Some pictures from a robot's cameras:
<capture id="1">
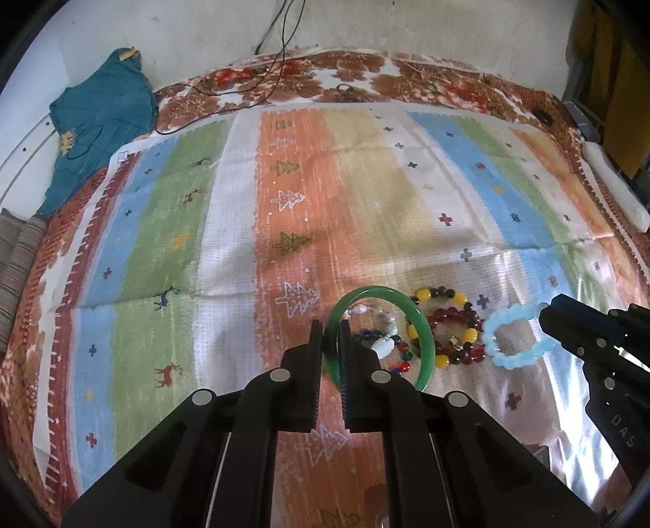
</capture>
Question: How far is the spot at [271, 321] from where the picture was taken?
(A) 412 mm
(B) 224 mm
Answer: B

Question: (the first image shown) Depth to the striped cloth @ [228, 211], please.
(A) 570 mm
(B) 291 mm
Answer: B

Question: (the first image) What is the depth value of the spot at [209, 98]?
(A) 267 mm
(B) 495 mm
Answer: B

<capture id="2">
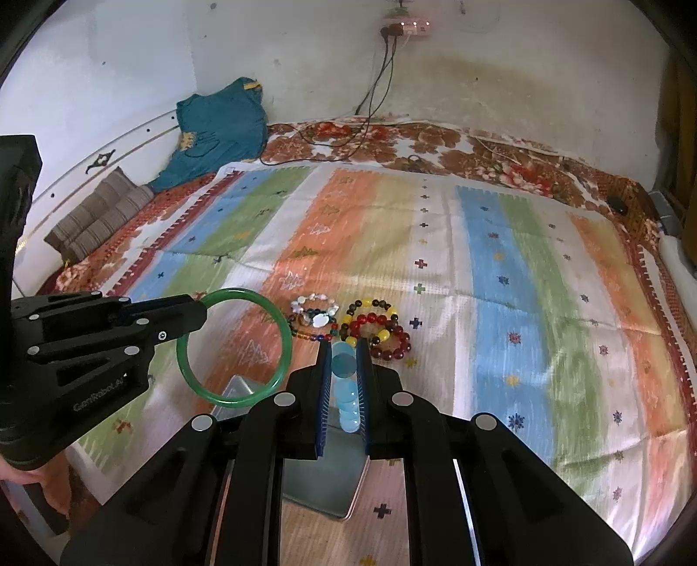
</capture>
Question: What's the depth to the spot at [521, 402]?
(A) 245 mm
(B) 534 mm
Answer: A

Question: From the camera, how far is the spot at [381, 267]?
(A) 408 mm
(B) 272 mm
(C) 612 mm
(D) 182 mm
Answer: A

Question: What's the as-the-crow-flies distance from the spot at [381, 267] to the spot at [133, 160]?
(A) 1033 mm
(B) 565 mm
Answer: A

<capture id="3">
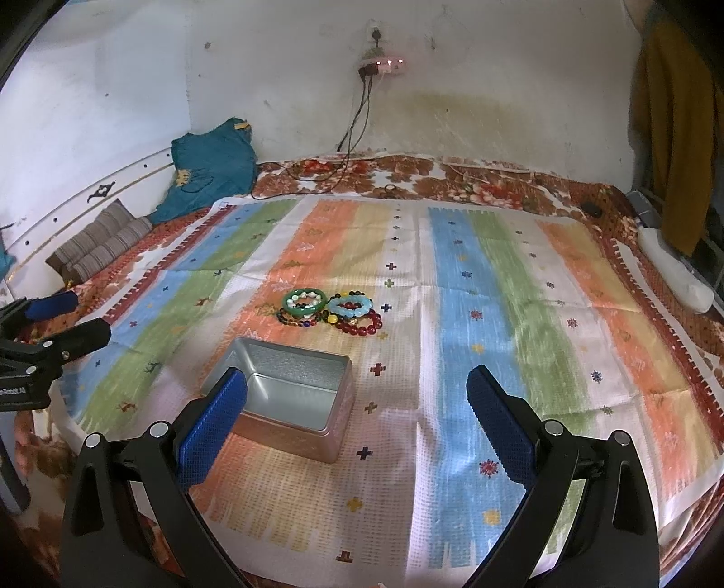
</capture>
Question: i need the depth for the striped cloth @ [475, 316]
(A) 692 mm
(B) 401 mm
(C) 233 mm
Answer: B

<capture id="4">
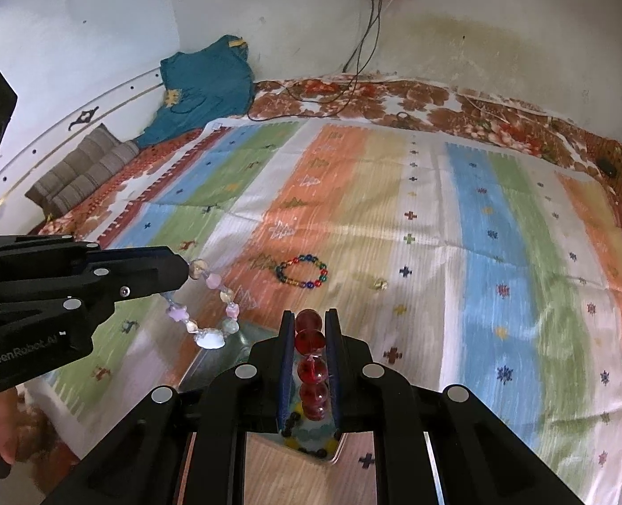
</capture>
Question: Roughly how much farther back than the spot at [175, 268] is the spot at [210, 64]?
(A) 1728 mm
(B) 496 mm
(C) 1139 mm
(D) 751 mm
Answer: D

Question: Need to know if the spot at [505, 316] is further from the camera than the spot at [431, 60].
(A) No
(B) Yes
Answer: A

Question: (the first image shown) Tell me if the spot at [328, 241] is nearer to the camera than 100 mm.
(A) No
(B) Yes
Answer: A

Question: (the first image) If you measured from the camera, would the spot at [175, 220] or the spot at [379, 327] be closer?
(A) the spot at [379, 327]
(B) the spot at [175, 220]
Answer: A

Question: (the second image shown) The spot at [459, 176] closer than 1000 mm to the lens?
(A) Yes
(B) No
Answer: A

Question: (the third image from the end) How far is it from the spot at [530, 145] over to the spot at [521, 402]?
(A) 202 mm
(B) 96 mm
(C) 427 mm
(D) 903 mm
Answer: D

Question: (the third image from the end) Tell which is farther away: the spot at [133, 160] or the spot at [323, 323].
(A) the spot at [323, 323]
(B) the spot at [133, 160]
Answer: B

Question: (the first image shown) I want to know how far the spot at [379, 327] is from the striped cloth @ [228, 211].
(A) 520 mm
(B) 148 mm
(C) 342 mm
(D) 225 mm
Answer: D

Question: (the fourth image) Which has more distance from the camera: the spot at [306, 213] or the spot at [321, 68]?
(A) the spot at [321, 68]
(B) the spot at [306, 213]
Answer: A

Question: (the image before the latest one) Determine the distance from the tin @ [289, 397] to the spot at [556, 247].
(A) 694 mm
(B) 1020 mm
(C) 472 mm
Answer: A

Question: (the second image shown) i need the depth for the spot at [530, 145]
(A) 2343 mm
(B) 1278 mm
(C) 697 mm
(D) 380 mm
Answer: C

